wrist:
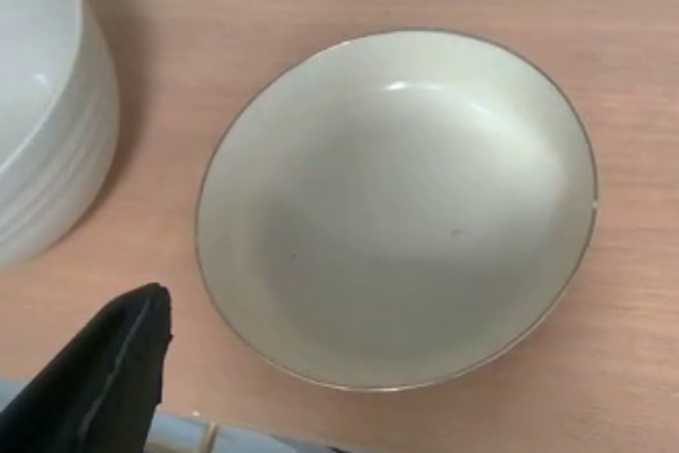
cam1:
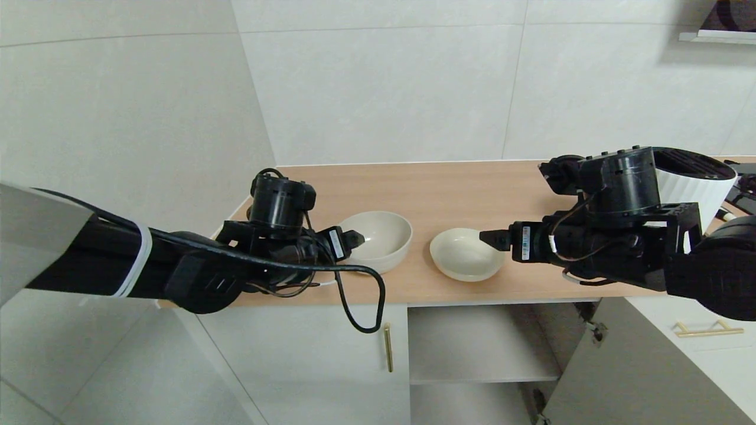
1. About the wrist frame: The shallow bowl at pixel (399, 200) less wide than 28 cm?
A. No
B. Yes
B
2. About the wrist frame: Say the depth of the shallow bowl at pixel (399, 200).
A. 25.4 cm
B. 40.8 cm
A
